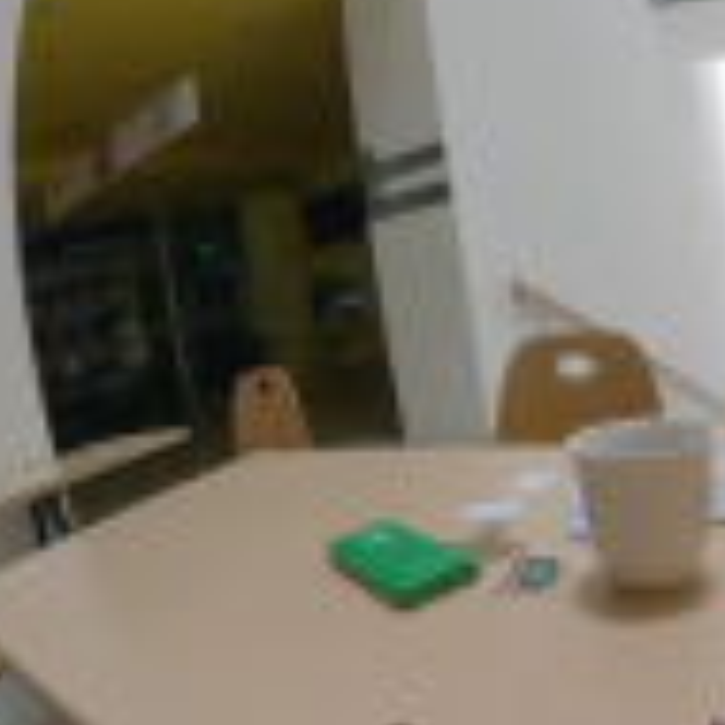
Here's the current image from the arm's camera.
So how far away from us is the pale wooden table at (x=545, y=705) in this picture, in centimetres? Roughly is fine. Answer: ~28 centimetres.
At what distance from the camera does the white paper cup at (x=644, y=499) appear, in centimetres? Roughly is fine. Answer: ~34 centimetres.
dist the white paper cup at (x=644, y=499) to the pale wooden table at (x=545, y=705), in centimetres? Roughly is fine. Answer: ~13 centimetres.
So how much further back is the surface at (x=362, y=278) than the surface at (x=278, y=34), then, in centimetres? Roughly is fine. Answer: ~295 centimetres.
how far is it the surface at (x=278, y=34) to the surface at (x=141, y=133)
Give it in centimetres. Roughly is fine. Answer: ~142 centimetres.
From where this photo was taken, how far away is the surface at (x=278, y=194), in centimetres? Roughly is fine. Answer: ~786 centimetres.
